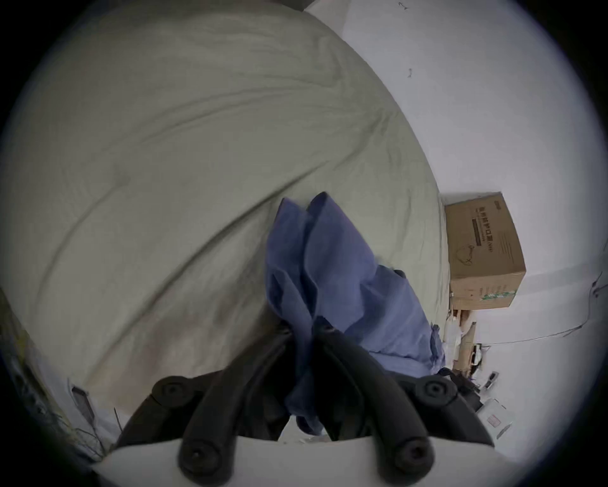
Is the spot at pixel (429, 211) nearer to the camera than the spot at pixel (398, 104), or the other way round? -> The spot at pixel (429, 211) is closest.
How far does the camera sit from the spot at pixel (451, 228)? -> It's about 36.2 in away.
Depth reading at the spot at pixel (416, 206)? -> That's 13.4 in.
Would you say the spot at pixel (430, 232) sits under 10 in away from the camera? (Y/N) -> N
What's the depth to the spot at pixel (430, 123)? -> I'd say 26.1 in.
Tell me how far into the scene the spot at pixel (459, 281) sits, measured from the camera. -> Its depth is about 29.0 in.
